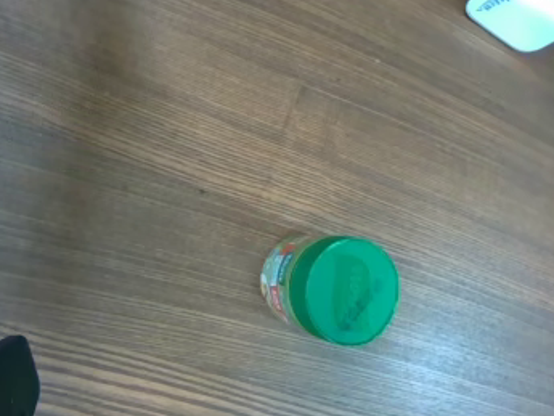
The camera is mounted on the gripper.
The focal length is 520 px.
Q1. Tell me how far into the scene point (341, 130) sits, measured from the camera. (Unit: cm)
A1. roughly 41.2 cm

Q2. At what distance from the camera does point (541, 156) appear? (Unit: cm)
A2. roughly 48.5 cm

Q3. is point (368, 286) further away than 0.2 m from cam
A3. yes

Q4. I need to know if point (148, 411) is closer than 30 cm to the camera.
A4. no

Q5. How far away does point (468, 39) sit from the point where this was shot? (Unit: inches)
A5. roughly 18.1 in

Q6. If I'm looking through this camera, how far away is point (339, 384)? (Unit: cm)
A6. roughly 40.4 cm

